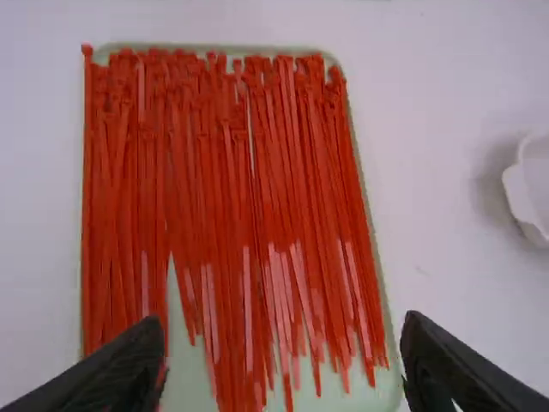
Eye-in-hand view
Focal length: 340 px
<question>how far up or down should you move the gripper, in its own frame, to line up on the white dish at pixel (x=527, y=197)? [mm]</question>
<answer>65 mm down</answer>
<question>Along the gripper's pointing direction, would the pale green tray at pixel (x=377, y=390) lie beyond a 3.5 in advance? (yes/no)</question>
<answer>yes</answer>
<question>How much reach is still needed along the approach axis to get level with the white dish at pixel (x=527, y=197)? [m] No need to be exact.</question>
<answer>0.24 m</answer>
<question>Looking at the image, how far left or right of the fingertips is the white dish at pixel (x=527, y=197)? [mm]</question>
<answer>249 mm right</answer>
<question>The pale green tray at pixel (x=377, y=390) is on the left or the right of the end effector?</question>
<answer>right</answer>
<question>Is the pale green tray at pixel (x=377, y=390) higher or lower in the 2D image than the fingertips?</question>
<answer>lower</answer>
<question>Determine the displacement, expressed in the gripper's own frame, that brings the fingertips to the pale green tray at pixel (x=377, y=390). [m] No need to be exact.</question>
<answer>0.09 m right, 0.21 m down and 0.13 m forward</answer>
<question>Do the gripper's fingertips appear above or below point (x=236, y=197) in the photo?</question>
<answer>below</answer>
